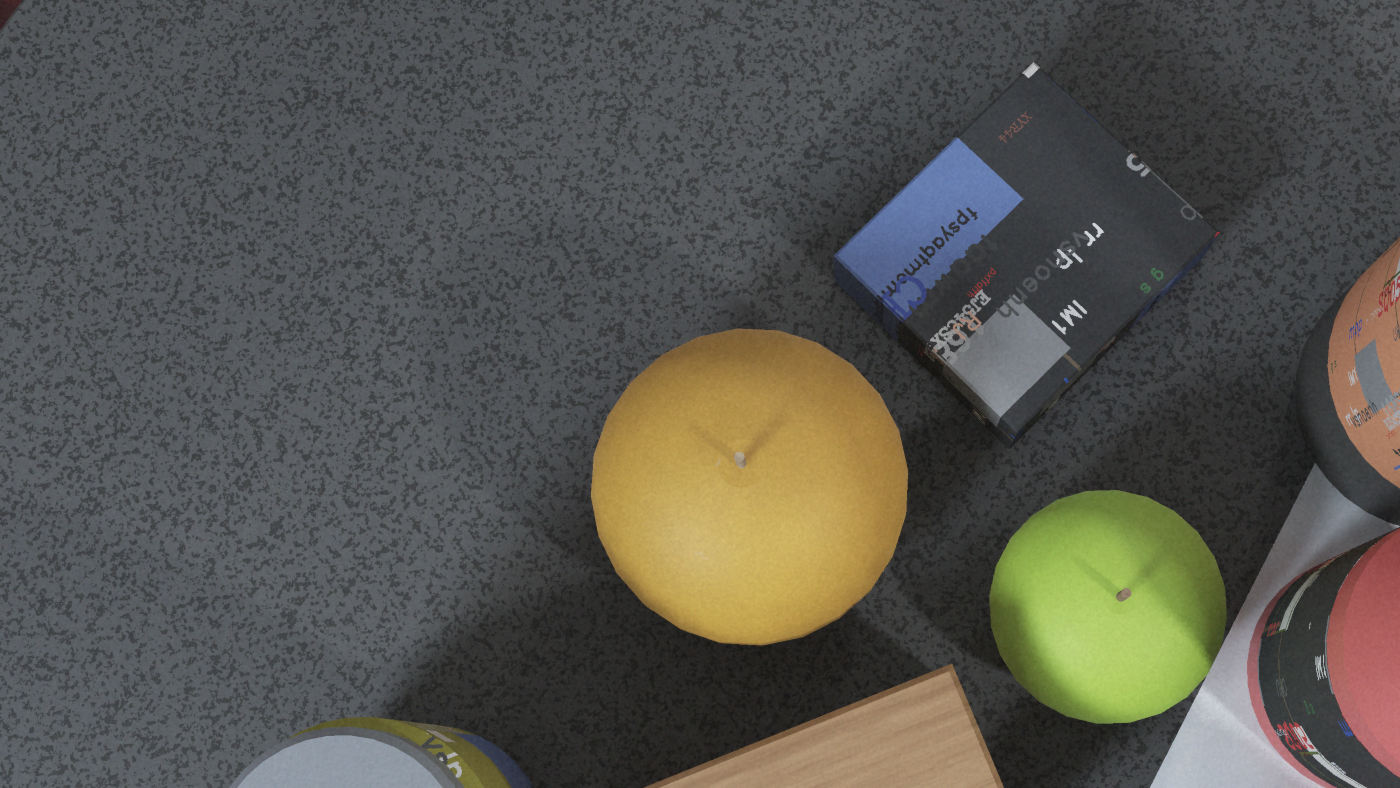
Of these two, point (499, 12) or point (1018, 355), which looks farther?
point (499, 12)

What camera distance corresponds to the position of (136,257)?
594mm

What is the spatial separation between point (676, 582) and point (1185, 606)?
12.9 cm

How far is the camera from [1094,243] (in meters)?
0.542

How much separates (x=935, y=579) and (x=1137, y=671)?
76mm

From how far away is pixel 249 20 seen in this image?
60.6cm

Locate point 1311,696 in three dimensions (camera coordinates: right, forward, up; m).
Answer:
(0.147, 0.473, -0.073)

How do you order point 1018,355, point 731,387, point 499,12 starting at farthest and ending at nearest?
point 499,12
point 1018,355
point 731,387

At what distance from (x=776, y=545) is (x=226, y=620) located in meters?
0.178

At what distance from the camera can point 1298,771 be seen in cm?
53.9

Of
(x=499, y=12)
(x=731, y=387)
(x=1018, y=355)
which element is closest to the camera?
(x=731, y=387)

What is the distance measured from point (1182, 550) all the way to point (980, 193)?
0.115 m

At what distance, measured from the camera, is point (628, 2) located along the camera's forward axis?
59.7 cm

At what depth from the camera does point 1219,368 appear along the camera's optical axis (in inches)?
22.14

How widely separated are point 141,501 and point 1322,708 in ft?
1.095

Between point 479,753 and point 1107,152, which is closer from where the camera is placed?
point 479,753

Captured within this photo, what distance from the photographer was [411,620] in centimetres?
56.6

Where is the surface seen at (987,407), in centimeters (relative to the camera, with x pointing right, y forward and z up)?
(7.9, 54.0, -0.4)

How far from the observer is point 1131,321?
1.783 ft

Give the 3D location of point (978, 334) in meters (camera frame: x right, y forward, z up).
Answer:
(0.076, 0.540, 0.016)

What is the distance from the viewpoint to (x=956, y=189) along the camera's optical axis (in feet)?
1.798

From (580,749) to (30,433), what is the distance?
0.623 ft
